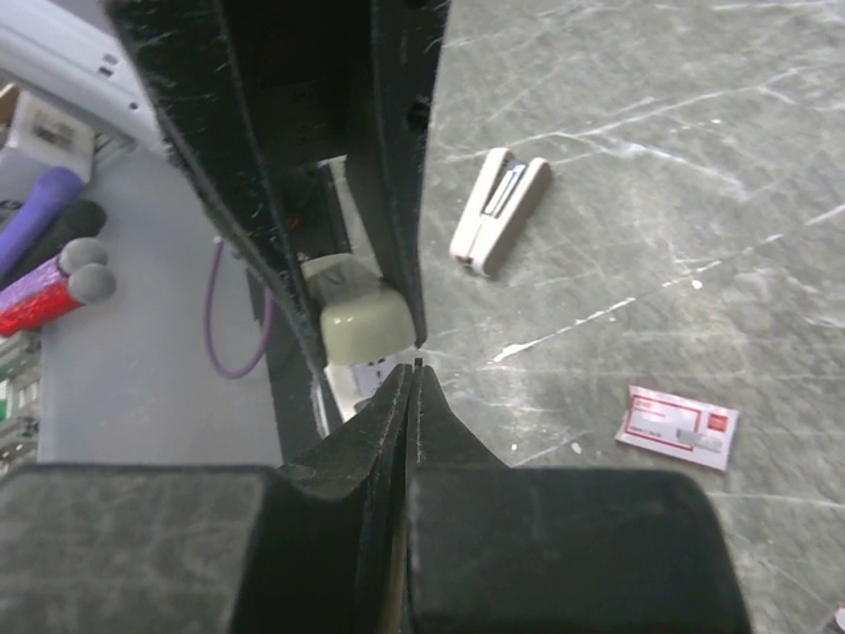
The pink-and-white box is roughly 3.9 cm across.
